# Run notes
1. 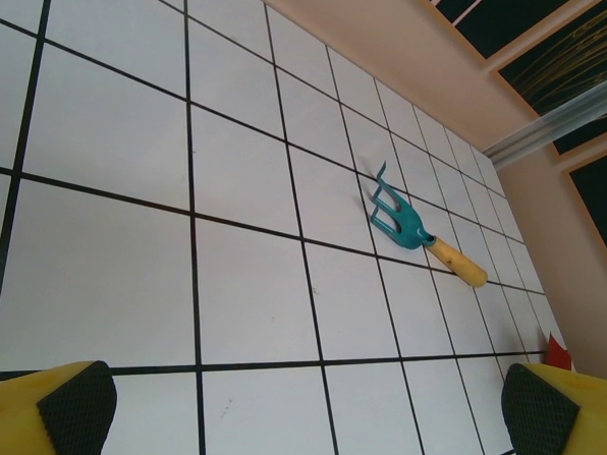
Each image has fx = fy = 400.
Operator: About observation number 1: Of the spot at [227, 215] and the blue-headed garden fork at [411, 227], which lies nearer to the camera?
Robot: the spot at [227, 215]
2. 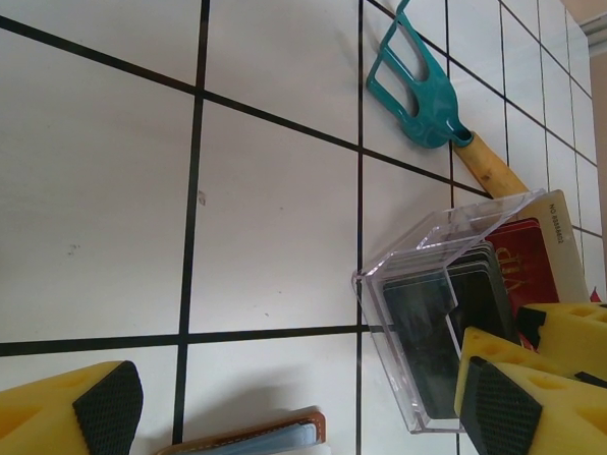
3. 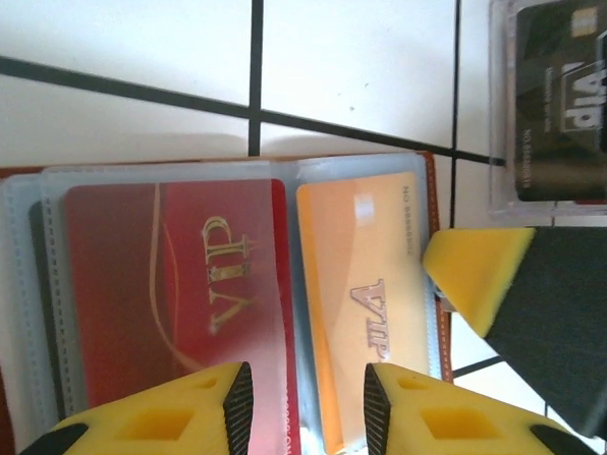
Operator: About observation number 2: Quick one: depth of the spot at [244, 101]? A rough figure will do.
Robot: 18 cm
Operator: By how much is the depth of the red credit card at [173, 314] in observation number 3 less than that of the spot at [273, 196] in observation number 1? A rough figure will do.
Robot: 24 cm
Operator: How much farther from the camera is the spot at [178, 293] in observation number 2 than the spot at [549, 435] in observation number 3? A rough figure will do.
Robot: 9 cm
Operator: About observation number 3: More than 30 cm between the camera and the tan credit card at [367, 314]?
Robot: no
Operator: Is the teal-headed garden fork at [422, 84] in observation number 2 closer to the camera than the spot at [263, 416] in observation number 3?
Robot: no
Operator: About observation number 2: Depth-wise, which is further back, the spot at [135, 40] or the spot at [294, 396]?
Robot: the spot at [294, 396]
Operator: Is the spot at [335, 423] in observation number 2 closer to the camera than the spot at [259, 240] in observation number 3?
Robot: no
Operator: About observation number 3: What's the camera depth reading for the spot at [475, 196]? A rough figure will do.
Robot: 19 cm
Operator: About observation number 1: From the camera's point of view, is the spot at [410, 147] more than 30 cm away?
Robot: yes
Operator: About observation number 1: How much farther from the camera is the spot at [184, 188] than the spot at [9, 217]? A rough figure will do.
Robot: 8 cm
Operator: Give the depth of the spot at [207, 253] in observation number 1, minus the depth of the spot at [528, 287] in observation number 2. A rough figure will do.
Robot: 4 cm
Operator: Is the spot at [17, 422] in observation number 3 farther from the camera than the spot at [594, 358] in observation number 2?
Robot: no
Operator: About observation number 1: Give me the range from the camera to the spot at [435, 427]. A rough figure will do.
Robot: 35 cm
